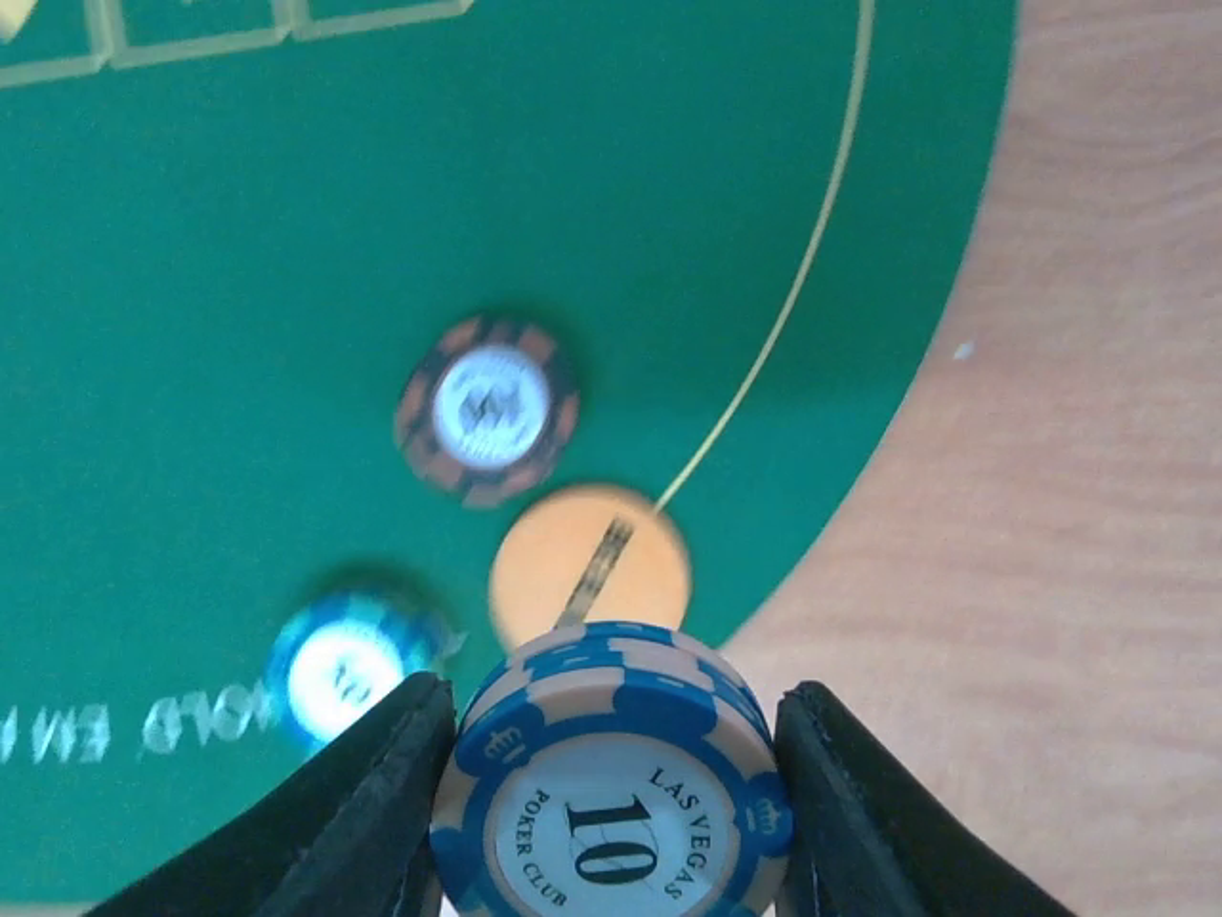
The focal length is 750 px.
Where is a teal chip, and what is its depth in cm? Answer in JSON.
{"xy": [354, 669], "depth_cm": 17.7}
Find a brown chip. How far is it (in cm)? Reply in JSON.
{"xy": [487, 407], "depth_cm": 17.7}
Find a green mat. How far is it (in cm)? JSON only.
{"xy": [231, 230], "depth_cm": 18.4}
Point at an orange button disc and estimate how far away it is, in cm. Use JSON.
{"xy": [589, 564], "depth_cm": 18.5}
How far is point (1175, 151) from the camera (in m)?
0.183
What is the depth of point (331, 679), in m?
0.177
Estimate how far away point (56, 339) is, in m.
0.186
